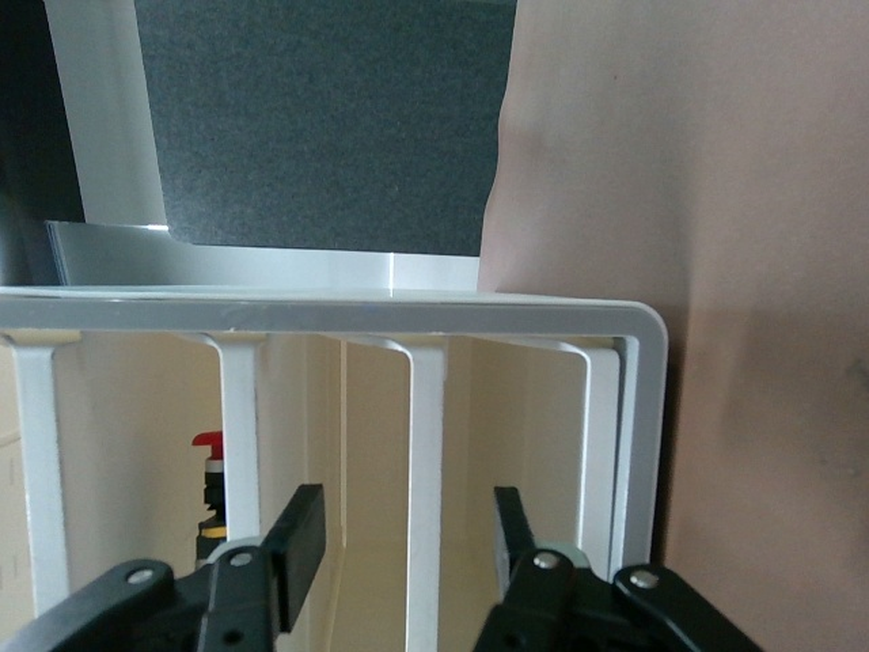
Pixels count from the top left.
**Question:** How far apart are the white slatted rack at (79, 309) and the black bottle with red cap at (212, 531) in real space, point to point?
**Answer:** 104 mm.

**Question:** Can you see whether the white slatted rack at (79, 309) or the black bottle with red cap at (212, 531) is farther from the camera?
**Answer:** The black bottle with red cap.

